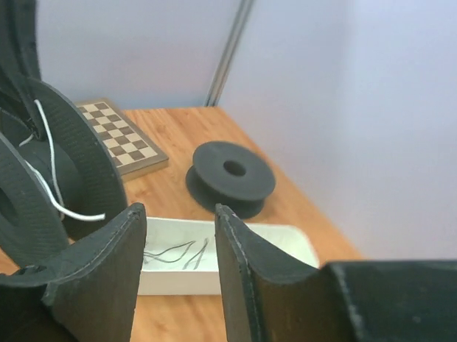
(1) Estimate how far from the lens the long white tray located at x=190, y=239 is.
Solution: Approximately 0.577 metres.
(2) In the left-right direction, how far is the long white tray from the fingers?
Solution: Right 0.001 metres.
